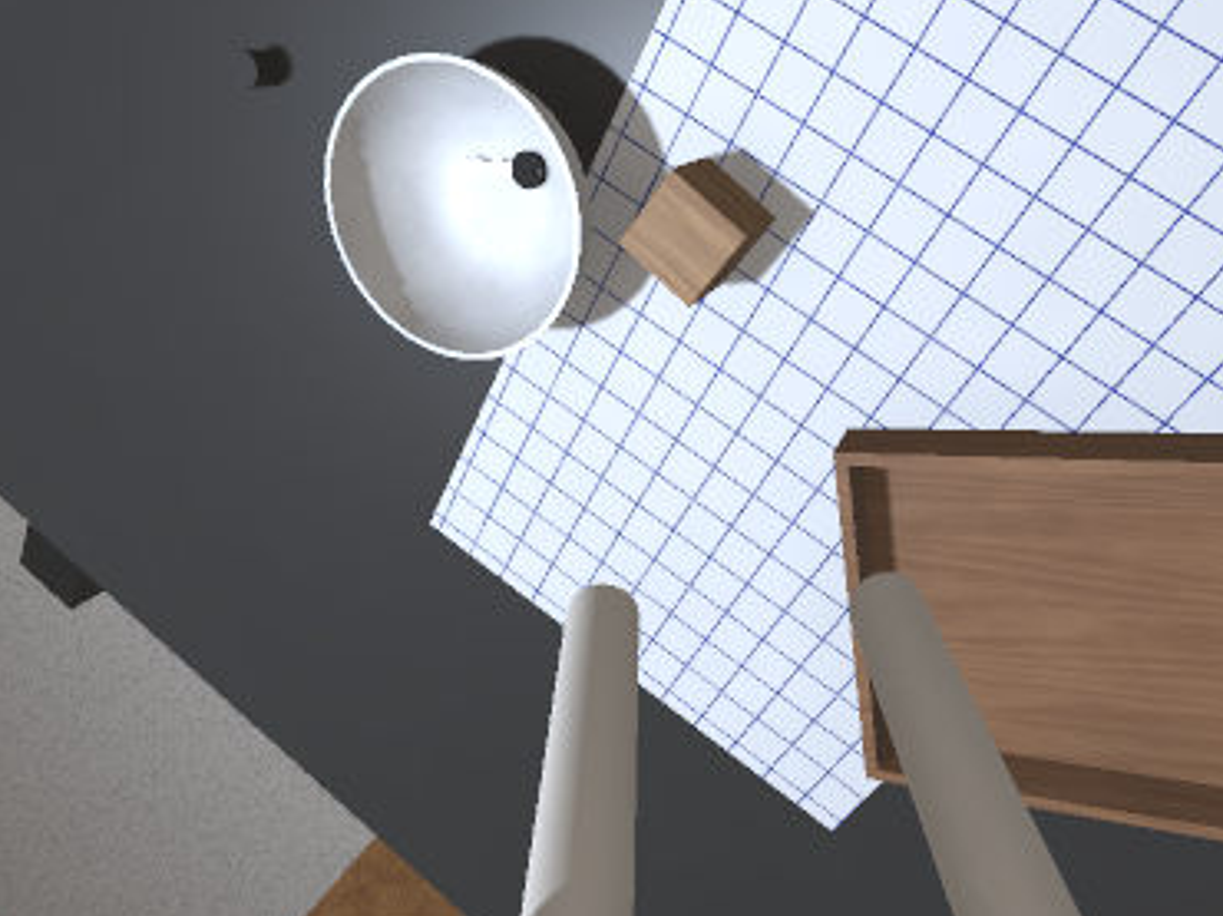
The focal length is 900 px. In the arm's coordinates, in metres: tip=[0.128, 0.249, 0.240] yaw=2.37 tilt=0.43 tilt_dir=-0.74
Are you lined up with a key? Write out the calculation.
Key: pixel (517, 166)
Where the gripper would land: (967, 221)
Offset right in the image: about -0.209 m
Offset up in the image: about 0.017 m
Image right, in the arm's axes = (cos(yaw), sin(yaw)) = (cos(2.37), sin(2.37)) = (-0.717, 0.697)
Image up, in the arm's axes = (-sin(yaw), cos(yaw)) = (-0.697, -0.717)
Move = offset right * image right + offset up * image up = -0.209 * (-0.717, 0.697) + 0.017 * (-0.697, -0.717) = (0.138, -0.158) m
Target = tip + move = (0.128, 0.249) + (0.138, -0.158) = (0.266, 0.091) m
Length of the move = sqrt(0.138^2 + (-0.158)^2) = 0.210 m
Lined up (within 0.02 m)? 0.210 >= 0.02, so no
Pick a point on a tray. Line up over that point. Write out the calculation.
Tray: pixel (1178, 620)
Where the gripper would land: (967, 221)
Offset right in the image: about 0.100 m
Offset up in the image: about -0.166 m
Image right, in the arm's axes = (cos(yaw), sin(yaw)) = (cos(2.37), sin(2.37)) = (-0.717, 0.697)
Image up, in the arm's axes = (-sin(yaw), cos(yaw)) = (-0.697, -0.717)
Move = offset right * image right + offset up * image up = 0.100 * (-0.717, 0.697) + (-0.166) * (-0.697, -0.717) = (0.044, 0.189) m
Target = tip + move = (0.128, 0.249) + (0.044, 0.189) = (0.172, 0.438) m
Length of the move = sqrt(0.044^2 + 0.189^2) = 0.194 m
Lined up before moving (within 0.02 m)? 0.194 >= 0.02, so no
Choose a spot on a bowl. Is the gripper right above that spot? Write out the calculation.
Bowl: pixel (451, 216)
Where the gripper would land: (967, 221)
Offset right in the image: about -0.253 m
Offset up in the image: about -0.009 m
Image right, in the arm's axes = (cos(yaw), sin(yaw)) = (cos(2.37), sin(2.37)) = (-0.717, 0.697)
Image up, in the arm's axes = (-sin(yaw), cos(yaw)) = (-0.697, -0.717)
Move = offset right * image right + offset up * image up = -0.253 * (-0.717, 0.697) + (-0.009) * (-0.697, -0.717) = (0.188, -0.170) m
Target = tip + move = (0.128, 0.249) + (0.188, -0.170) = (0.316, 0.079) m
Length of the move = sqrt(0.188^2 + (-0.170)^2) = 0.253 m
Lined up (within 0.02 m)? 0.253 >= 0.02, so no
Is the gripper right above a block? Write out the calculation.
Block: pixel (695, 229)
Where the gripper would land: (967, 221)
Offset right in the image: about -0.104 m
Offset up in the image: about -0.001 m
Image right, in the arm's axes = (cos(yaw), sin(yaw)) = (cos(2.37), sin(2.37)) = (-0.717, 0.697)
Image up, in the arm's axes = (-sin(yaw), cos(yaw)) = (-0.697, -0.717)
Move = offset right * image right + offset up * image up = -0.104 * (-0.717, 0.697) + (-0.001) * (-0.697, -0.717) = (0.075, -0.072) m
Target = tip + move = (0.128, 0.249) + (0.075, -0.072) = (0.203, 0.177) m
Length of the move = sqrt(0.075^2 + (-0.072)^2) = 0.104 m
Lined up (within 0.02 m)? 0.104 >= 0.02, so no
